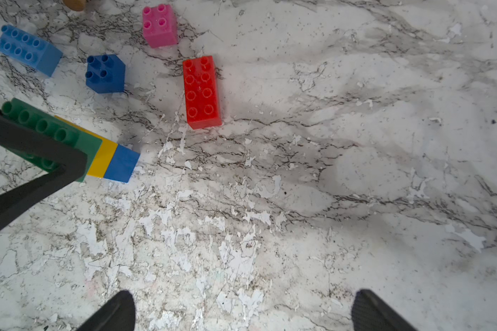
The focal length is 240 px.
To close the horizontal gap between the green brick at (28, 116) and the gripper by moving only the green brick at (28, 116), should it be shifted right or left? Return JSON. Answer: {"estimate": "right"}
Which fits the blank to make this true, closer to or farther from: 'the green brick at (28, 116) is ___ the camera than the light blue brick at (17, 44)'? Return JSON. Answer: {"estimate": "closer to"}
